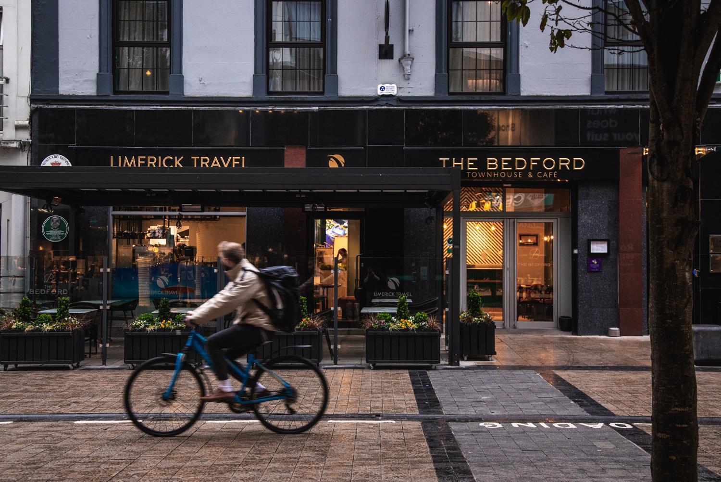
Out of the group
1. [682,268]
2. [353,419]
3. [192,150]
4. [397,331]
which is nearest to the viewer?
[682,268]

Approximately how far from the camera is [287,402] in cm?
622

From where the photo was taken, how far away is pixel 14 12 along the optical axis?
1406cm

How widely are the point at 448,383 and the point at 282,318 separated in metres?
3.86

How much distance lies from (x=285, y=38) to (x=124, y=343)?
794 cm

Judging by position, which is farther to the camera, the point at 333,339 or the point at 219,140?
the point at 219,140

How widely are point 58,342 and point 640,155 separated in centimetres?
1201

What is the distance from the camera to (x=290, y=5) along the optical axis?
14.5 meters

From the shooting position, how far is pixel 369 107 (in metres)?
14.0

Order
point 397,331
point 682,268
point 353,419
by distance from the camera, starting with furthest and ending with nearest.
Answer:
point 397,331 > point 353,419 > point 682,268

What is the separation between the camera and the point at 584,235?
46.1 feet

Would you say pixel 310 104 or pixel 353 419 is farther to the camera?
pixel 310 104

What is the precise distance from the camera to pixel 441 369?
10.0 metres

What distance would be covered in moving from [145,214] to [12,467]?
30.7 ft

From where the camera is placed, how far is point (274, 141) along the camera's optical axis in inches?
552

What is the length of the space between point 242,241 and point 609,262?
8190 millimetres

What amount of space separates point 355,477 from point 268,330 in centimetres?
163

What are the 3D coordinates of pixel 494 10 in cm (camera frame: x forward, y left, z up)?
(1437, -305, 522)

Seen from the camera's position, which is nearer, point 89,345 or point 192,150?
point 89,345

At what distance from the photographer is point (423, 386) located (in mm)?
8766

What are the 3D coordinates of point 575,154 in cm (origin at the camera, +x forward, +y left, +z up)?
(1383, -469, 190)

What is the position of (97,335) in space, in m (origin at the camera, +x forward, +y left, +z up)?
(11.45, 4.76, -1.71)

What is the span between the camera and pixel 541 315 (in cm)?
1482
